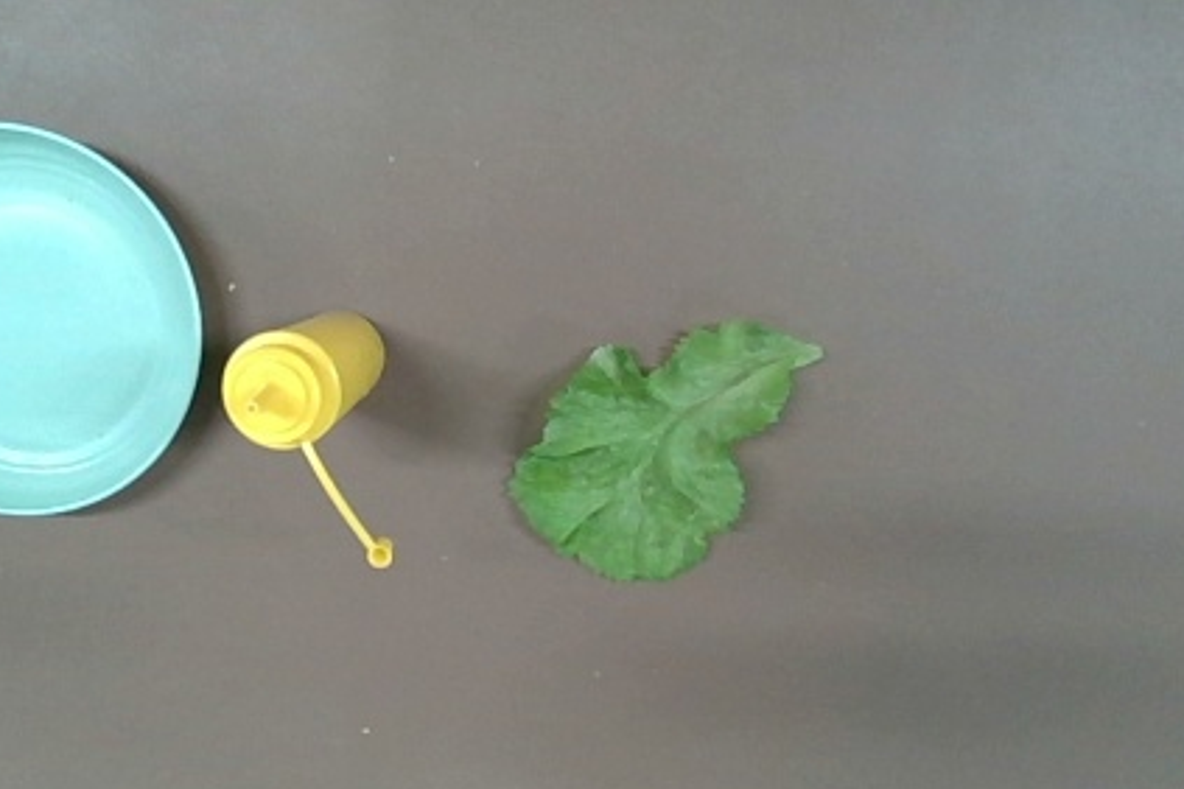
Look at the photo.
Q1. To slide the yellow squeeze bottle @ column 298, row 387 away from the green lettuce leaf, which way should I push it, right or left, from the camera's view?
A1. left

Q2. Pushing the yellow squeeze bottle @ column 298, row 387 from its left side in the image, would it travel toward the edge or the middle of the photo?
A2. the middle

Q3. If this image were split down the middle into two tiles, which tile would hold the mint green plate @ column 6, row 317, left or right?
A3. left

